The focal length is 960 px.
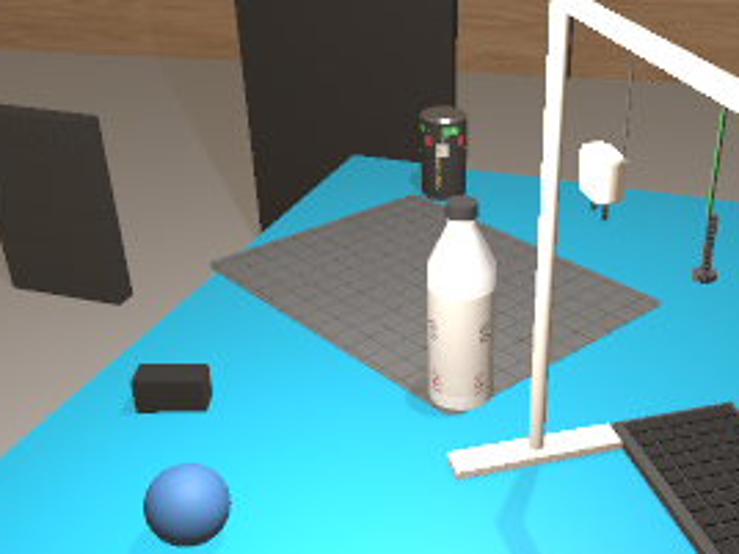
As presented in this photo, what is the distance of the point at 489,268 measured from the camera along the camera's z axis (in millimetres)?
879

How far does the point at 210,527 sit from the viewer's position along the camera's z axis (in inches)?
29.93

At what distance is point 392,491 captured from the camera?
832 millimetres

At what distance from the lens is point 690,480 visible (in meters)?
0.79

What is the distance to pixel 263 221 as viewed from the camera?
273.0 cm

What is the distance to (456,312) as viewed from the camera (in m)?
0.89
